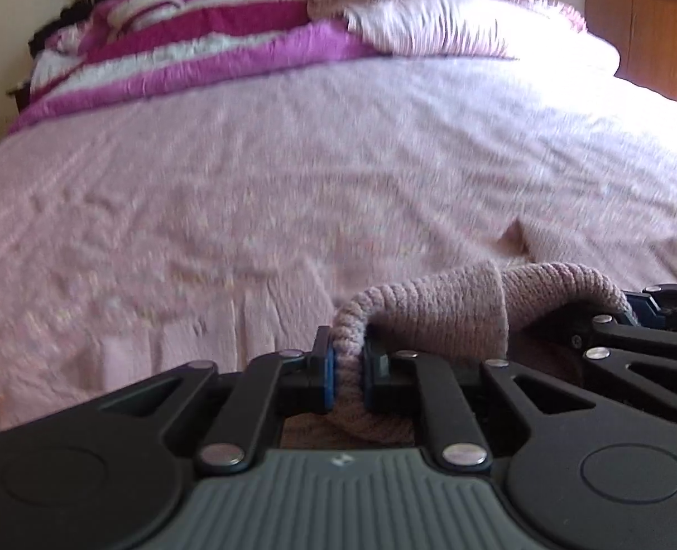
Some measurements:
Prompt: Which is at a greater distance from the camera, the pale pink quilt at x=449, y=8 or the small pink knit garment at x=449, y=315?
Response: pale pink quilt

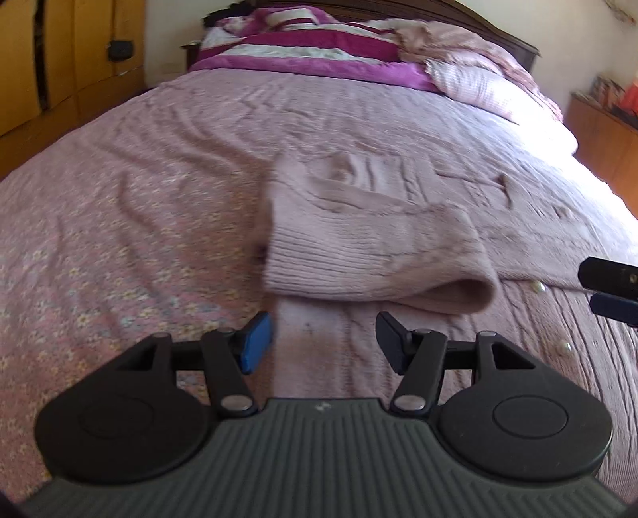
Prompt: Which is at a greater distance from the camera, the surface at x=120, y=340 or the folded sleeve at x=371, y=255?
Response: folded sleeve at x=371, y=255

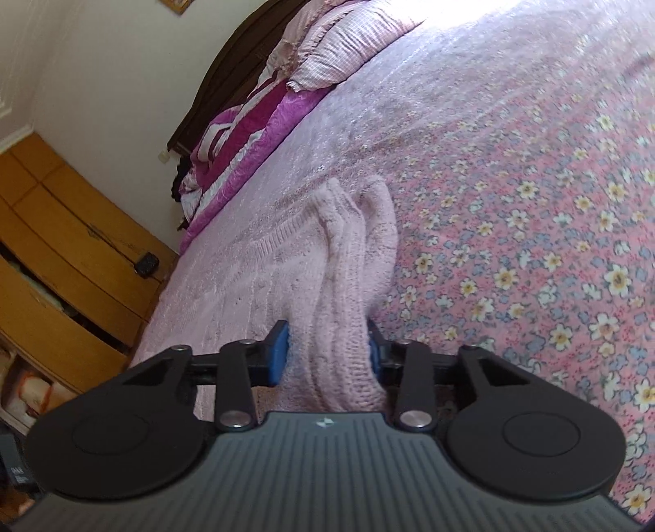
Prompt: Which is at a greater distance from the camera, the surface at x=296, y=130 or the surface at x=458, y=330?
Response: surface at x=296, y=130

